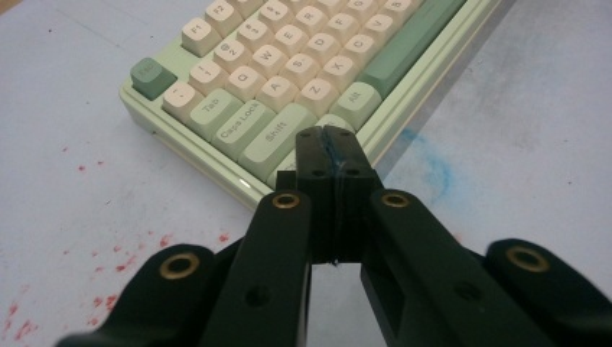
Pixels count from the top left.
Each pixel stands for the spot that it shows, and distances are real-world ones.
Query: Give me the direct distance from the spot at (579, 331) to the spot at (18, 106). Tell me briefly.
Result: Close to 0.323 m.
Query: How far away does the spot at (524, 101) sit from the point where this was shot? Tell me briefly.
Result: 0.170 m.
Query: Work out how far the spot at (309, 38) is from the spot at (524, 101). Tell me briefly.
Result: roughly 0.124 m
